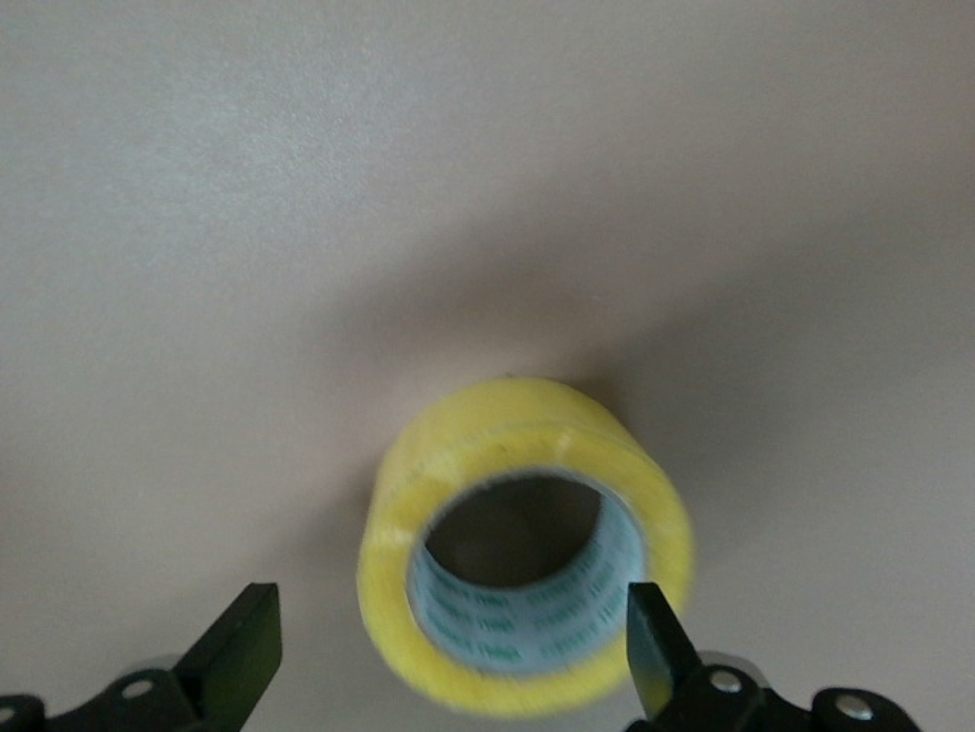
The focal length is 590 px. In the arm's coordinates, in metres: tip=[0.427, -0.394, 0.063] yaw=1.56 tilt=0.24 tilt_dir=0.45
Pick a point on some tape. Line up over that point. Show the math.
Tape: pixel (524, 568)
Where the gripper would land: (446, 477)
Error right in the image ≈ 0.030 m
Error up in the image ≈ -0.043 m
Image right, in the arm's axes = (cos(yaw), sin(yaw)) = (cos(1.56), sin(1.56)) = (0.011, 1.000)
Image up, in the arm's axes = (-sin(yaw), cos(yaw)) = (-1.000, 0.011)
Move = error right × image right + error up × image up = 0.030 × (0.011, 1.000) + (-0.043) × (-1.000, 0.011) = (0.043, 0.030) m
Goal = tip + move = (0.427, -0.394) + (0.043, 0.030) = (0.470, -0.364) m
Length of the move = √(0.043² + 0.030²) = 0.052 m
Lined up already (within 0.02 m)? 0.052 ≥ 0.02, so no
